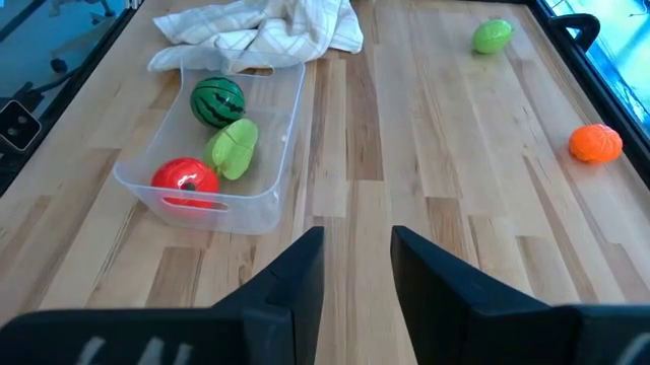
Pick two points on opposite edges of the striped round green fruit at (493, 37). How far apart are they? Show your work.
Real size ≈ 4.8 cm
Edge pixels: (481, 25), (502, 47)
Size in pixels = √((502 − 481)² + (47 − 25)²) = 30 px
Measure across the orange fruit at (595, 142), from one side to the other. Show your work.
Real size ≈ 4.7 cm
Edge pixels: (595, 124), (595, 162)
Size in pixels = 162 − 124 = 38 px
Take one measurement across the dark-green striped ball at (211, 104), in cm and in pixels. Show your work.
Real size ≈ 5.8 cm
Edge pixels: (194, 113), (241, 90)
Size in pixels = √((241 − 194)² + (113 − 90)²) = 52 px
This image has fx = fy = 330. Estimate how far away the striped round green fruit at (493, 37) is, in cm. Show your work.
Distance from the camera = focal length × real size / size in pixels = 330 × 4.8 / 30 = 52.8 cm
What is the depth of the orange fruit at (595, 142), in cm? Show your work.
Distance from the camera = focal length × real size / size in pixels = 330 × 4.7 / 38 = 40.8 cm
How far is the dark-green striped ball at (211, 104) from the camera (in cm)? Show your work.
Distance from the camera = focal length × real size / size in pixels = 330 × 5.8 / 52 = 36.8 cm
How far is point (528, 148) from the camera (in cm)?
41.9
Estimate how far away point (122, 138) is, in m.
0.390
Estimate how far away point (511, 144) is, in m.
0.420
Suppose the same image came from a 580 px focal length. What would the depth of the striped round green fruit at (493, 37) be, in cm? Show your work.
Distance from the camera = focal length × real size / size in pixels = 580 × 4.8 / 30 = 92.8 cm
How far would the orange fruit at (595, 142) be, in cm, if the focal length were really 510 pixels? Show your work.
Distance from the camera = focal length × real size / size in pixels = 510 × 4.7 / 38 = 63.1 cm
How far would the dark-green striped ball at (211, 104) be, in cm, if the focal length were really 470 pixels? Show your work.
Distance from the camera = focal length × real size / size in pixels = 470 × 5.8 / 52 = 52.4 cm
